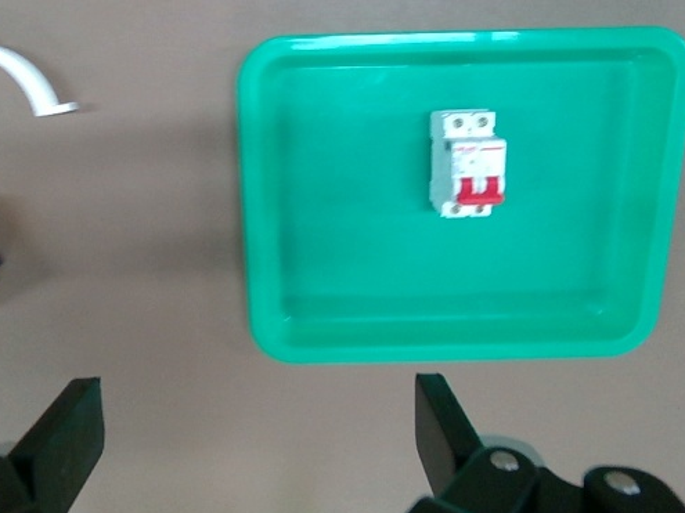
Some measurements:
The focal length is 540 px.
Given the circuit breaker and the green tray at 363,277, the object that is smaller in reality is the circuit breaker.
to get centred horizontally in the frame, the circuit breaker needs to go left.
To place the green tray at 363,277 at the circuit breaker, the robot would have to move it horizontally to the right in the image.
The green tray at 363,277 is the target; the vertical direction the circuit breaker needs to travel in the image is down.
